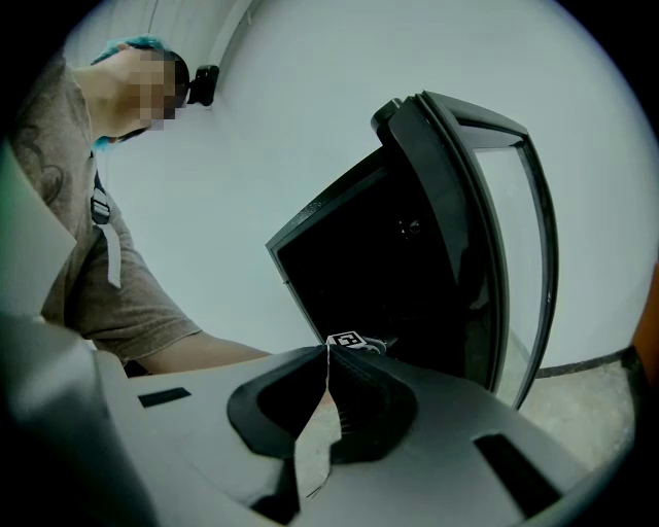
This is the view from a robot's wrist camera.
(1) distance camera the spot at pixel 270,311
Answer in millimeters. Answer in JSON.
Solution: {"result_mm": 907}
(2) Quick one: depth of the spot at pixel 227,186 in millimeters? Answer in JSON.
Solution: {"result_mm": 871}
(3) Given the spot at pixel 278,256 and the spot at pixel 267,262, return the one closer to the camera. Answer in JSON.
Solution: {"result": "spot at pixel 278,256"}
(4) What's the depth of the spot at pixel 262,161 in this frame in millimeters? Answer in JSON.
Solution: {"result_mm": 814}
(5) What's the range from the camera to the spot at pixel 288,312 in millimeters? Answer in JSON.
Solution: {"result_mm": 979}
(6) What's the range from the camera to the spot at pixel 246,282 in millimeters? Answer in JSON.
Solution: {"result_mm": 856}
